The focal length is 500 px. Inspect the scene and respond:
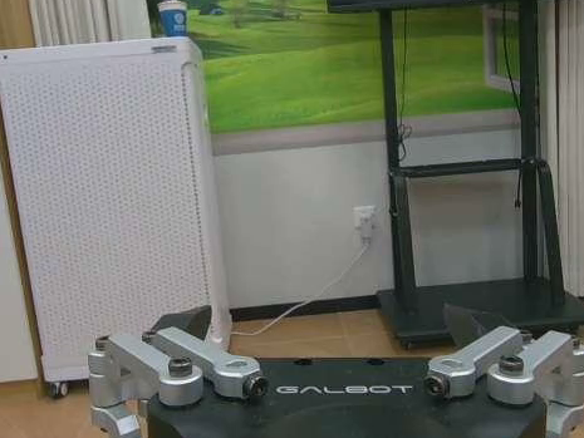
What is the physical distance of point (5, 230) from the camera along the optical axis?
4.793ft

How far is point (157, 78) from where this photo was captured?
1.396 metres

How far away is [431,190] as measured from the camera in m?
1.981

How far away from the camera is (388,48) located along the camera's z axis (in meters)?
1.754

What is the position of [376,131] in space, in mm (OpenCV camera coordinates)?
(331, -346, 1928)

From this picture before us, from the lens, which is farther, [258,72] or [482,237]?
[482,237]

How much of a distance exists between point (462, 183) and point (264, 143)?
813 mm

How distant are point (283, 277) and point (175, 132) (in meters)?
0.836

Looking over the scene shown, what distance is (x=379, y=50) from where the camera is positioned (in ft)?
6.136

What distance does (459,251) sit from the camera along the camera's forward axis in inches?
80.11

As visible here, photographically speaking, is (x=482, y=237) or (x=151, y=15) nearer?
(x=151, y=15)

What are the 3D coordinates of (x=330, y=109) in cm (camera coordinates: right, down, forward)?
(15.2, -42.5, 190.7)

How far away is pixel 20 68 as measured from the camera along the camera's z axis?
1.378 metres

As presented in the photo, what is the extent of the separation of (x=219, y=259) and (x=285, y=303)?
0.492 metres

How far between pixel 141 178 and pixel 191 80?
32.0 centimetres

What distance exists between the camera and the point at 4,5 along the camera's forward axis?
1.515 m

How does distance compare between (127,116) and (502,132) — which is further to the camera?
(502,132)

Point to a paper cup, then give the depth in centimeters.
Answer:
(172, 16), 144.6 centimeters
